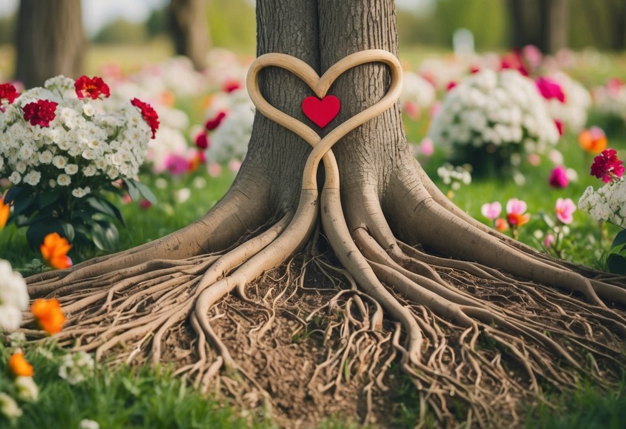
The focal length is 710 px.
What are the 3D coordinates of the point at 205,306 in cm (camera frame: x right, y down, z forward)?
(-46, 40, 308)

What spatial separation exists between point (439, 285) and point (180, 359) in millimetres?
1227

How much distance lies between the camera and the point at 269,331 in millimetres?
3080

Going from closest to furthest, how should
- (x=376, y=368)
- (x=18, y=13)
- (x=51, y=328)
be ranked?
1. (x=51, y=328)
2. (x=376, y=368)
3. (x=18, y=13)

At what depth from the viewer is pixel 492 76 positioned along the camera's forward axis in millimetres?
6447

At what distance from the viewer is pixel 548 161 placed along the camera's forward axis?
726 centimetres

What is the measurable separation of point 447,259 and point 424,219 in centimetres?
24

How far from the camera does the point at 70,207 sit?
4.07 m

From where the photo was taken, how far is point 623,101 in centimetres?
875

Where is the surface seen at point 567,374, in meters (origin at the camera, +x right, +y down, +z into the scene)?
(1.02, 0.64, 2.88)

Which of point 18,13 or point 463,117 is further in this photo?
point 18,13

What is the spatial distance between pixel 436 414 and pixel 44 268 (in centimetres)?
231

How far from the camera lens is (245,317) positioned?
315 cm

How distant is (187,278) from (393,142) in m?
1.31

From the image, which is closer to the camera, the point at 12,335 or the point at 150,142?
the point at 12,335

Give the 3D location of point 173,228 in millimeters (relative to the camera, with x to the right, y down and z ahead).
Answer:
(-965, 100, 4914)

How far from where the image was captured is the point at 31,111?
3.69 meters

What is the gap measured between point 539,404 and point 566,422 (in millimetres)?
198

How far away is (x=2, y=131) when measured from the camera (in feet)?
12.5

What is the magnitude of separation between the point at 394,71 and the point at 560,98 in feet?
10.3

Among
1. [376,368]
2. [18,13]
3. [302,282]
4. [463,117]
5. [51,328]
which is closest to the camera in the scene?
[51,328]

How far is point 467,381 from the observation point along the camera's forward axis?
111 inches
